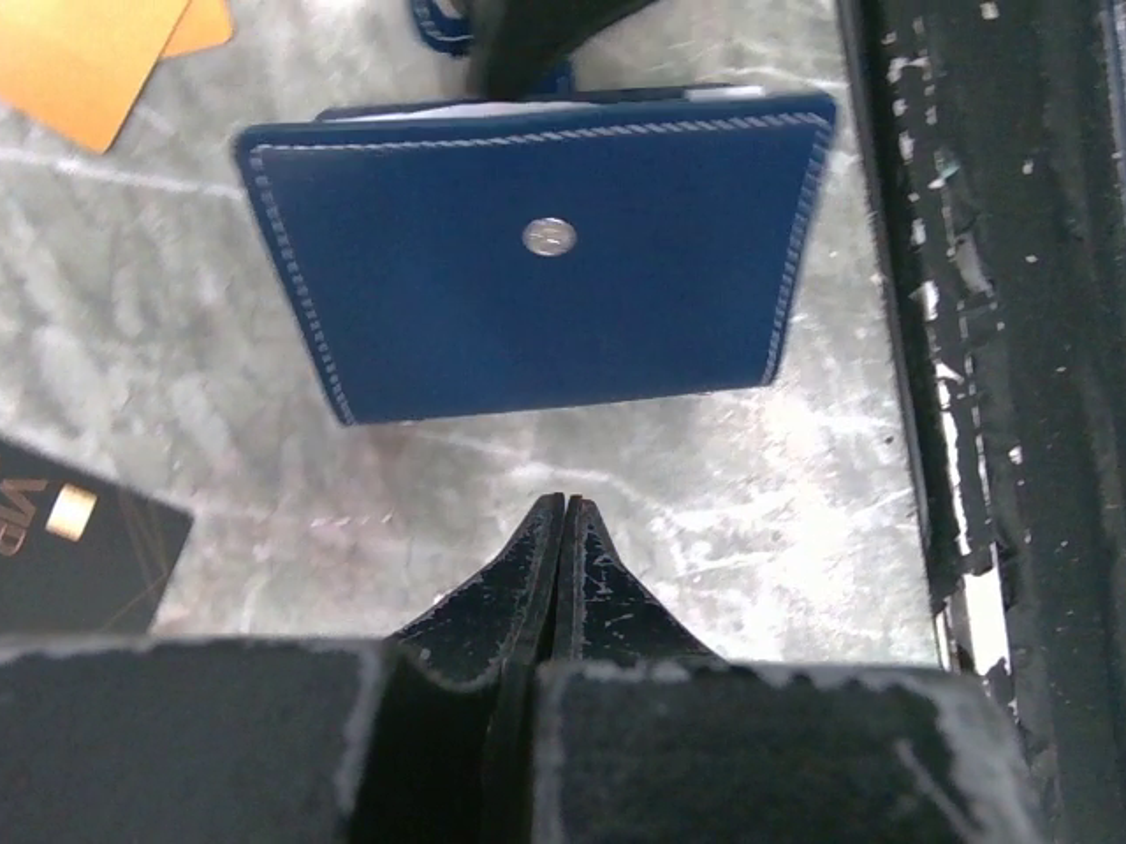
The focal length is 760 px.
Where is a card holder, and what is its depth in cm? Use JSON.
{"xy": [539, 254], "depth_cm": 14.8}
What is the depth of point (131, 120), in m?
0.180
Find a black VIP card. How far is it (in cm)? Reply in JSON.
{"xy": [57, 545], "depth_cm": 18.8}
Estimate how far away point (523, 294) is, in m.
0.154
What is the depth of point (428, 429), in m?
0.195
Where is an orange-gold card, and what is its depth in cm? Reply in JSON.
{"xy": [57, 53], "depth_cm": 17.6}
